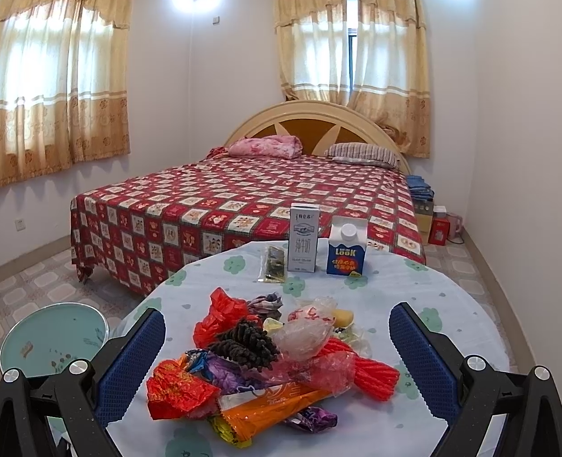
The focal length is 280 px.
Please identify which of pixel (176, 331) and the red checked cover seen at (242, 205) is nearest the camera. Reply in plain English.
In this photo, of pixel (176, 331) and the red checked cover seen at (242, 205), the one closer to the camera is pixel (176, 331).
Where in the image do you see a teal bin, and how far from the camera (in inches)?
(54, 340), 14.7 inches
Estimate, in the real 3D scene, the distance from pixel (160, 181) to pixel (331, 121). Reply in plain English.
The estimated distance from pixel (331, 121) to pixel (160, 181) is 69.0 inches.
I need to know which of pixel (260, 274) and pixel (264, 246) is farther from the camera. Reply in plain English.
In terms of distance to the camera, between pixel (260, 274) and pixel (264, 246) the larger belongs to pixel (264, 246).
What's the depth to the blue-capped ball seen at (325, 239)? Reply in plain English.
This photo doesn't show any blue-capped ball.
Where in the image can you see a dark packet?
(274, 263)
